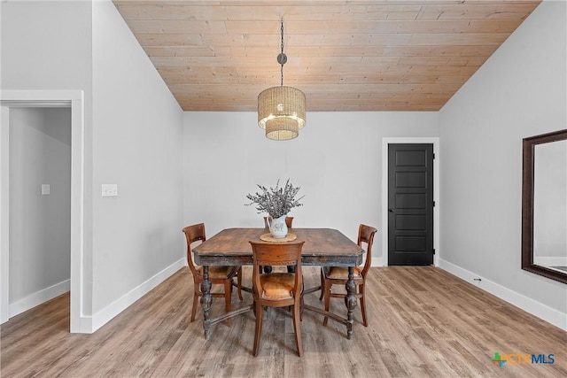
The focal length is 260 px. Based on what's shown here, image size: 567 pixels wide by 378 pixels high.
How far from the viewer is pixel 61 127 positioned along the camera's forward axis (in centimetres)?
305

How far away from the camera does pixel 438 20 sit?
9.23 ft

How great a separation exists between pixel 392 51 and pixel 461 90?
146cm

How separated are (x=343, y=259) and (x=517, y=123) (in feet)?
8.61

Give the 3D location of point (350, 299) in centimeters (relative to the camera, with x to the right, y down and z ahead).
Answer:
(54, 90, 214)

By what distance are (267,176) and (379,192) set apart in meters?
1.89

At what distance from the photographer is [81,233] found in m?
2.31

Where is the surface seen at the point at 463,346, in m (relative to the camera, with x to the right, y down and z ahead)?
(1.44, 1.26, 2.10)

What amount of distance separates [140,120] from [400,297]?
3.68 meters

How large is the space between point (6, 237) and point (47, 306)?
2.81 ft

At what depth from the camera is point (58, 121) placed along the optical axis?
118 inches

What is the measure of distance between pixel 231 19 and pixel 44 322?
350 centimetres

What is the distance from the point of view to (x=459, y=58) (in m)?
3.30

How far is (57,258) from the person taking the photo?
3.05 meters

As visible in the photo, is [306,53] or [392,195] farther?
[392,195]

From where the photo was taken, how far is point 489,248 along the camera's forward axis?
331 centimetres

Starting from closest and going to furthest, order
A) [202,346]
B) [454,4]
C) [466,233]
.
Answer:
[202,346], [454,4], [466,233]

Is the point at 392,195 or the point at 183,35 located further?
the point at 392,195

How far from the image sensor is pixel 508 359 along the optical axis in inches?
76.7

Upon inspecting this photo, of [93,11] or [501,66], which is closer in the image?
[93,11]

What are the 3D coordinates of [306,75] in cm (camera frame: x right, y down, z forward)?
(31, -154, 359)

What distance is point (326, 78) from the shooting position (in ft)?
11.9

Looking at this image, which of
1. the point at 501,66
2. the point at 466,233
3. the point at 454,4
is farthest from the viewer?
the point at 466,233
